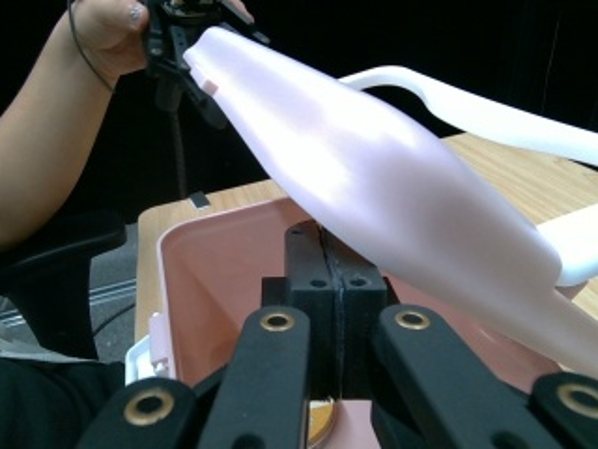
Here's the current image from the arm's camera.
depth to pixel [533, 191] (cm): 51.9
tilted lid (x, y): [376, 159]
